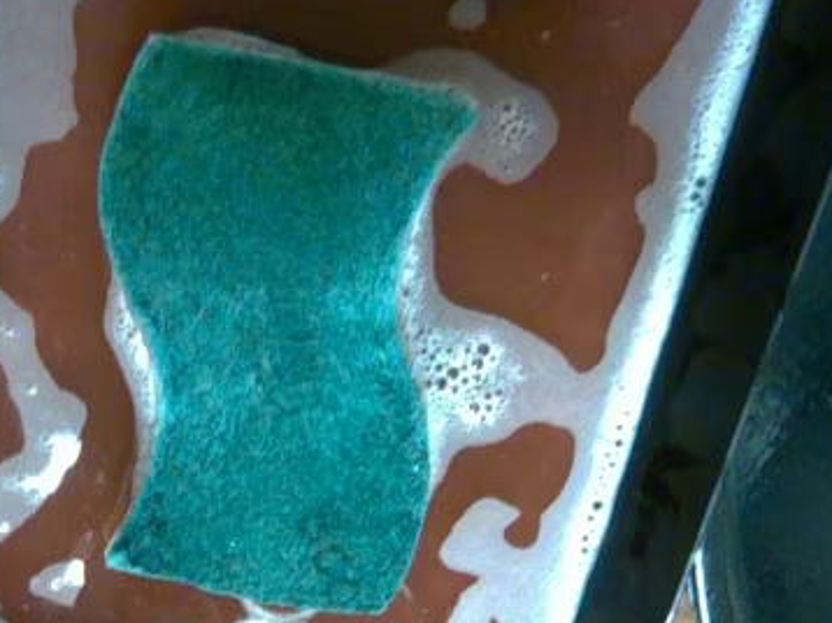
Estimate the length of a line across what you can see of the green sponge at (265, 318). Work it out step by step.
Actual span: about 12.9 cm
Edges: (232, 596), (298, 56)
Span in pixels = sqrt((298 - 232)^2 + (596 - 56)^2) = 544 px
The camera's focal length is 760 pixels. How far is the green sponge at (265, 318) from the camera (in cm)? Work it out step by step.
Depth = focal length * actual span / span in pixels = 760 * 12.9 / 544 = 18.0 cm
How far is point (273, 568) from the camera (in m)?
0.19
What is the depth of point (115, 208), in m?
0.17
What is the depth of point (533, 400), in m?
0.18
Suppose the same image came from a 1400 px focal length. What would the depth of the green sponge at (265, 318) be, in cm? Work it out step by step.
Depth = focal length * actual span / span in pixels = 1400 * 12.9 / 544 = 33.2 cm
